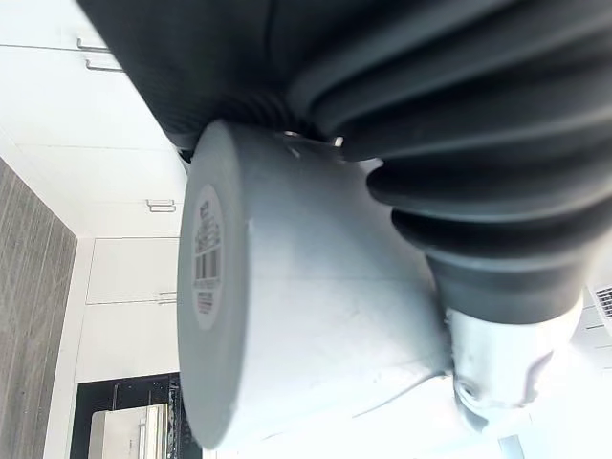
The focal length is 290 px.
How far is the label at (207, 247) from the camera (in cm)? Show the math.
Actual size ≈ 4.0 cm
Edge pixels: (206, 329), (209, 185)
Size in pixels = √((209 - 206)² + (329 - 185)²) = 144 px
Depth = focal length × actual size / size in pixels = 290 × 4.0 / 144 = 8.1 cm
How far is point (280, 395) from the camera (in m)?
0.060
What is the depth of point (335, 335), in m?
0.065
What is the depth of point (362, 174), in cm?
7.9
